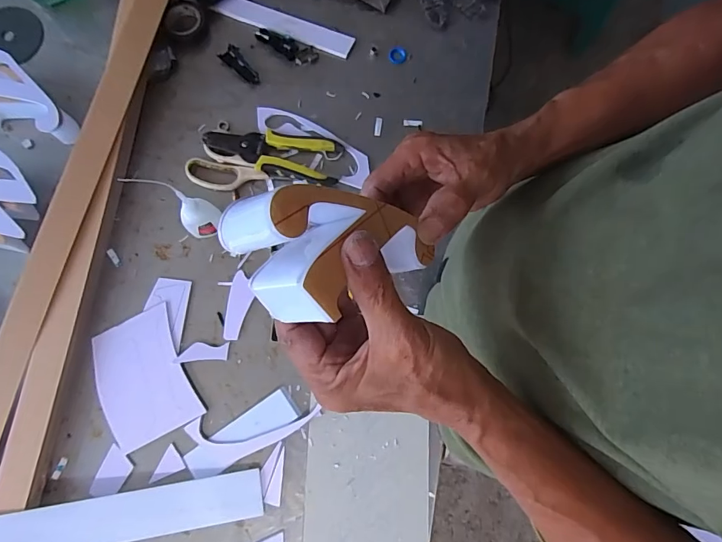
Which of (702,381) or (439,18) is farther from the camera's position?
(439,18)

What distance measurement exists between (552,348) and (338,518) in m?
0.33

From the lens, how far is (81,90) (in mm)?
567

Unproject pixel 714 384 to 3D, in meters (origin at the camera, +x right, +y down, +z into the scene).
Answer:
(0.168, 0.054, 0.216)

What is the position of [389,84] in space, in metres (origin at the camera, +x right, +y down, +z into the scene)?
(0.039, -0.253, 0.601)

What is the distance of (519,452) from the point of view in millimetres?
266

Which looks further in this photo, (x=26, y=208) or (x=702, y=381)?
(x=26, y=208)

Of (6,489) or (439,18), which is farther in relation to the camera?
(439,18)

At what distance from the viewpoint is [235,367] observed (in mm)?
509

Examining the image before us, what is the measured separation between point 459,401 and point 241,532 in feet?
1.19

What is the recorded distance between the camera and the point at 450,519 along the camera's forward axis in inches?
47.21

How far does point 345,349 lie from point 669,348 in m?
0.18

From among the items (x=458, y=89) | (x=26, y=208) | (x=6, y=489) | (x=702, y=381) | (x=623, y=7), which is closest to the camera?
(x=702, y=381)

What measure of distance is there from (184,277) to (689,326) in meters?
0.49

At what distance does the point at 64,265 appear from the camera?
1.668 ft

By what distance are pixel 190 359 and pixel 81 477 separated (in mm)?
173

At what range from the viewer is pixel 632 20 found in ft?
5.34

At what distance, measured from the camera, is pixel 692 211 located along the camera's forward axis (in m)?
0.25

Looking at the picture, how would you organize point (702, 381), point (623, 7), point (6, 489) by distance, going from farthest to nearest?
point (623, 7) → point (6, 489) → point (702, 381)

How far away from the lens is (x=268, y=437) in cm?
49.3

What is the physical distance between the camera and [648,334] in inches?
9.98

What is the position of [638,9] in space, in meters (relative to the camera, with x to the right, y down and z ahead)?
(0.982, -0.927, 1.602)

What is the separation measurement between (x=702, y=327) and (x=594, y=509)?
13.5cm
